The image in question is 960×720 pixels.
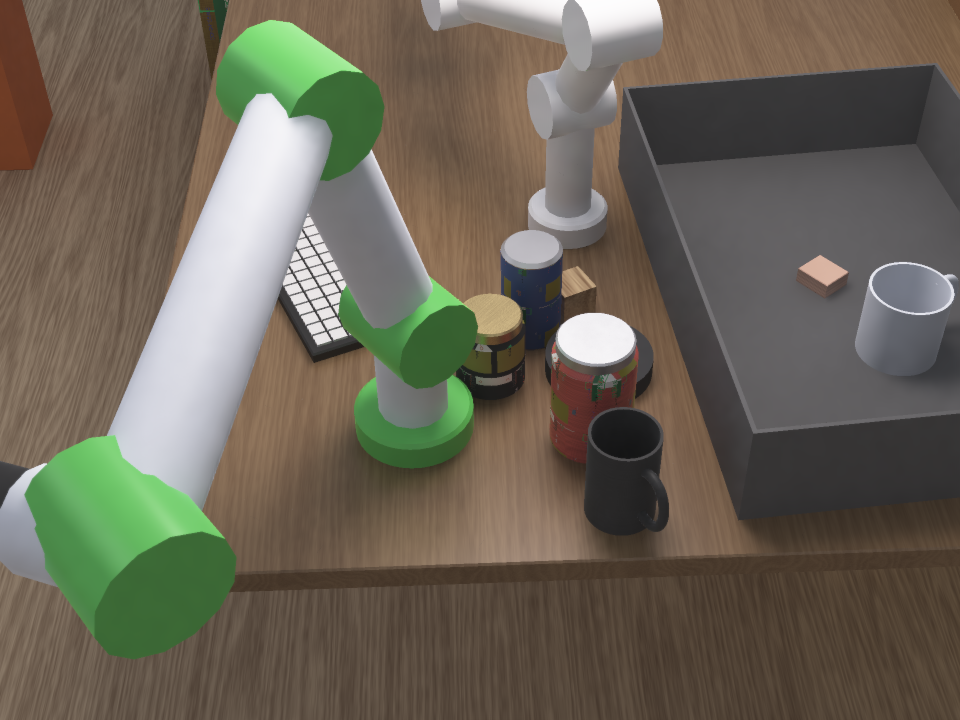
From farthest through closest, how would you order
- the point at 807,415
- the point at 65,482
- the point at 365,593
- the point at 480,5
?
the point at 365,593 > the point at 480,5 > the point at 807,415 > the point at 65,482

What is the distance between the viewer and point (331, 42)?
1.99 meters

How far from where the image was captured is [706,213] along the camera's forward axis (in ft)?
5.44

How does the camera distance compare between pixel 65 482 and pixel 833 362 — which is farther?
pixel 833 362

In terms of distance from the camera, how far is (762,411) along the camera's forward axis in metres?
1.40

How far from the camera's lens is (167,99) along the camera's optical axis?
307.3cm

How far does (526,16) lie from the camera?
4.710ft

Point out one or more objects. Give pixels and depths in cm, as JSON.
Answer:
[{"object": "jar", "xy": [589, 377], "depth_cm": 127.3}, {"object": "can", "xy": [534, 282], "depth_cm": 141.2}]

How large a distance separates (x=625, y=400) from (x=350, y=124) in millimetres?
417

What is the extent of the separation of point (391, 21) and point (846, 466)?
109.2 centimetres

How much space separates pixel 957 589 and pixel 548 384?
92.1 centimetres

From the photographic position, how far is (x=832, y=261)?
1585 mm

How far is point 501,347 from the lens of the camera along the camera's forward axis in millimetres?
1373

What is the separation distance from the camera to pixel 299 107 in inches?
39.59

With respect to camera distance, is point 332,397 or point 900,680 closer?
point 332,397

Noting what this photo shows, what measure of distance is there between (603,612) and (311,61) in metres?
1.19

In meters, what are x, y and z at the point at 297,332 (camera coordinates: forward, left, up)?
(1.503, 0.204, 0.031)

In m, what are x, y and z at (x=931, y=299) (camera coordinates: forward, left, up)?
(1.452, -0.488, 0.065)
